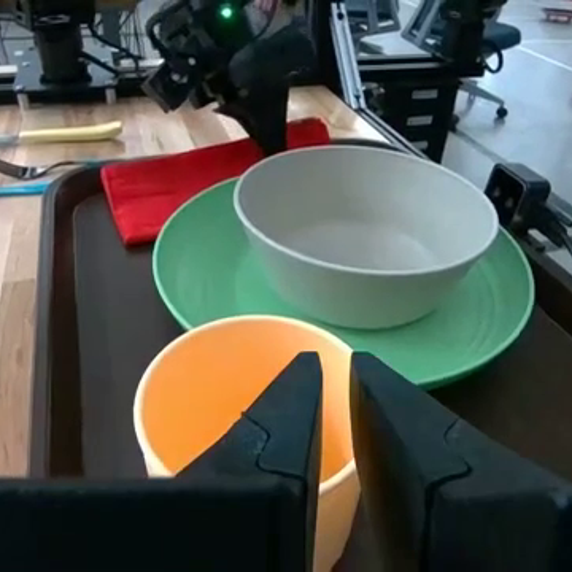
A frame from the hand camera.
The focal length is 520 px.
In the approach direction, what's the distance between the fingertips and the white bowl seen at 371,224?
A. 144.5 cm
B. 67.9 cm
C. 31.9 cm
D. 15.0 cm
C. 31.9 cm
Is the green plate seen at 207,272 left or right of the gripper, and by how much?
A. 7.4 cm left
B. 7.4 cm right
A. 7.4 cm left
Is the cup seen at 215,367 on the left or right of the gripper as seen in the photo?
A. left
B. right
A. left
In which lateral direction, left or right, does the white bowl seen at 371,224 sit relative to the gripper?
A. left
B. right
B. right
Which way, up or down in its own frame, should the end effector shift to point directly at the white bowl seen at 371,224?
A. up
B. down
B. down
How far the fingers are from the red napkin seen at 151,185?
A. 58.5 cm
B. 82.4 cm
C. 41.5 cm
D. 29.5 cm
C. 41.5 cm
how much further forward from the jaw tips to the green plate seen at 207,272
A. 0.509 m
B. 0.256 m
B. 0.256 m
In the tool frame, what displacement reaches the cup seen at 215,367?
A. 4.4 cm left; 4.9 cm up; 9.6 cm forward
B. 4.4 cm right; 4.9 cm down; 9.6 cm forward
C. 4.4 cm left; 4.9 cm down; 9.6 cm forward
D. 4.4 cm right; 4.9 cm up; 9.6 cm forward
C. 4.4 cm left; 4.9 cm down; 9.6 cm forward
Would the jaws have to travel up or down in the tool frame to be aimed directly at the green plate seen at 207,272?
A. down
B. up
A. down
